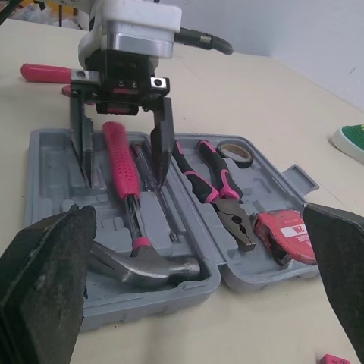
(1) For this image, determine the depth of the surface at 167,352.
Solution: ~0.165 m
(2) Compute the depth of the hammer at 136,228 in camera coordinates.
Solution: ~0.212 m
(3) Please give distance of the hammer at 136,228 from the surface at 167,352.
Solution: ~0.082 m
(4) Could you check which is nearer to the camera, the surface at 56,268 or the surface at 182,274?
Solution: the surface at 56,268
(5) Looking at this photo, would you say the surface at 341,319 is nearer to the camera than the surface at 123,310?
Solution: yes
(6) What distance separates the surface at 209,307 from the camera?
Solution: ~0.193 m
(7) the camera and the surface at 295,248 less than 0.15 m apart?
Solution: no
